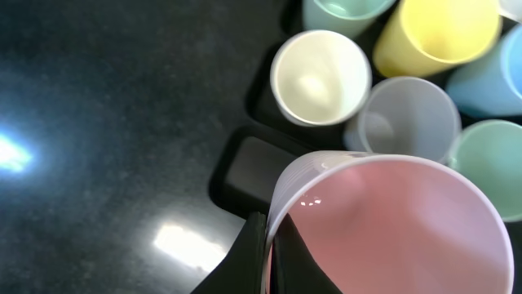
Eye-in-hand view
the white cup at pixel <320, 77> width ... 3.1 inches
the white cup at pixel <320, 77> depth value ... 9.2 inches
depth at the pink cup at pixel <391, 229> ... 4.7 inches
